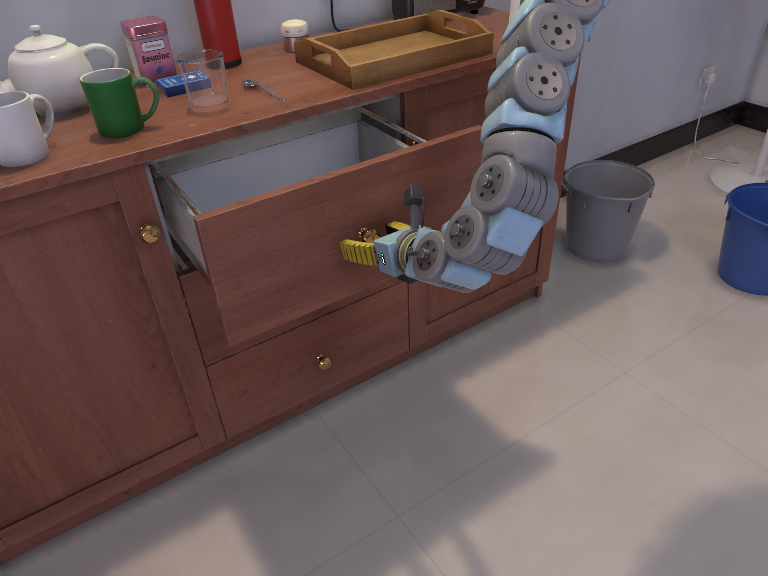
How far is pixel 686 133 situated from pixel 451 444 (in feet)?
6.678

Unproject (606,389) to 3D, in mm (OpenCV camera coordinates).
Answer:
(585, 267, 1603)

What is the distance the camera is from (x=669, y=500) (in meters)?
1.333

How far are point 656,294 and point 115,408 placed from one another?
1572 mm

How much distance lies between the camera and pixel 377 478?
1.411 m

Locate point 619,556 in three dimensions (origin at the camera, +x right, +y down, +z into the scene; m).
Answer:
(0.477, 0.544, 1.236)

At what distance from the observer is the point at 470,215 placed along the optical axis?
74.5 cm

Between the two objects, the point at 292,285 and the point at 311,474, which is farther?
the point at 311,474

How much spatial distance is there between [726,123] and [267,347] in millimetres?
2593

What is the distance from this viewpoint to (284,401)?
1476mm

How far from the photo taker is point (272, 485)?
1.408 m

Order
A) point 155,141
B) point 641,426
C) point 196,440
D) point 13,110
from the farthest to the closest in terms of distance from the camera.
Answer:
point 641,426, point 196,440, point 155,141, point 13,110

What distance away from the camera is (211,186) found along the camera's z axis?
4.038 feet

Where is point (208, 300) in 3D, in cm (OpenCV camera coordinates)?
(-34.9, 2.5, 121.3)

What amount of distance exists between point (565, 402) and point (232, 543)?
873mm

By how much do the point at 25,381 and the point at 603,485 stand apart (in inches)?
47.22

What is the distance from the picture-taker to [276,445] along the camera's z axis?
4.922ft

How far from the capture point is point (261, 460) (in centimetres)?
146.6

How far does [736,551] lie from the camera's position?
123.4 centimetres

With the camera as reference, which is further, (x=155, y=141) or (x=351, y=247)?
(x=155, y=141)

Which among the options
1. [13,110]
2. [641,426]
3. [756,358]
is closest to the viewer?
[13,110]

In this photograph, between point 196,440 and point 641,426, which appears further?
point 641,426

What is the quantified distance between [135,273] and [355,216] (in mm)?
428
